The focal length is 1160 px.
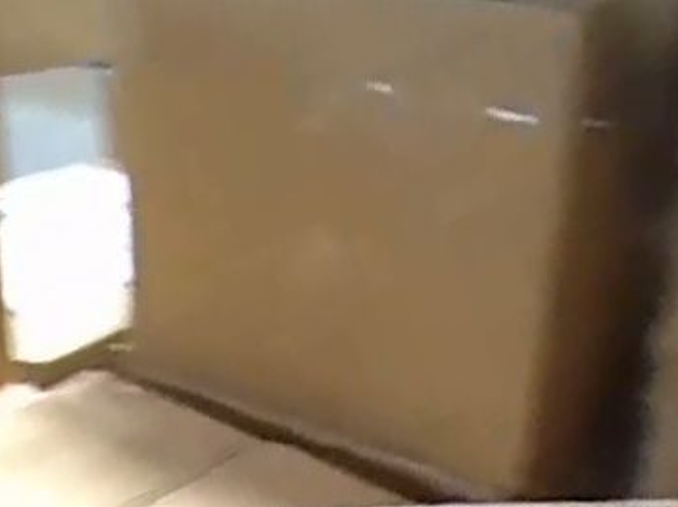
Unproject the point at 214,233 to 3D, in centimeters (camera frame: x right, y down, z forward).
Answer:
(-11.3, -1.8, 105.5)

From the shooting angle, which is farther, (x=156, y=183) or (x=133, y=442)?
(x=156, y=183)

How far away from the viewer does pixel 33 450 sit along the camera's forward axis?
92.3 centimetres

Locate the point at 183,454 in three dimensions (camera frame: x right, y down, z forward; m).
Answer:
(-0.122, 0.158, 0.905)

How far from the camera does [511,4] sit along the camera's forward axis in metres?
0.91

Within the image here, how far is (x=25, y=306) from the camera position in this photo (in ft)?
3.79

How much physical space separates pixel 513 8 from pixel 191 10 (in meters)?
0.28

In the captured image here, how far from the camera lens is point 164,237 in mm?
1097

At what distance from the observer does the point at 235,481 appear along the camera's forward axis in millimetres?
866

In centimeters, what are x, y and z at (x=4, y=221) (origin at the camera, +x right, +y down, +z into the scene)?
(-32.6, -3.1, 113.4)

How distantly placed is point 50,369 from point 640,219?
591mm

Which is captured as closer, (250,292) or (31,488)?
(31,488)

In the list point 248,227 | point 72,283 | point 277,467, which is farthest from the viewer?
point 72,283

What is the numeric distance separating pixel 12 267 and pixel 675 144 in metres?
0.64

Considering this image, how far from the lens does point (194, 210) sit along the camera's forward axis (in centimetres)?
106.1

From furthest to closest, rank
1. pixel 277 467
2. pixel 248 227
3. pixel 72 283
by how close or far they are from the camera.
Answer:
pixel 72 283
pixel 248 227
pixel 277 467

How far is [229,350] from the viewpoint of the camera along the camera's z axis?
1.07 meters

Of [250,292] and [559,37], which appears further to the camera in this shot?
[250,292]

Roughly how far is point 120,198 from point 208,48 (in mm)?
195

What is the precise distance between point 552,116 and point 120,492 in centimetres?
44.8

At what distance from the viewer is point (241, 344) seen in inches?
41.77

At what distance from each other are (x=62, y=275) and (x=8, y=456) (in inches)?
10.50

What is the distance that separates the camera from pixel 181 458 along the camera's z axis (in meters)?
0.90
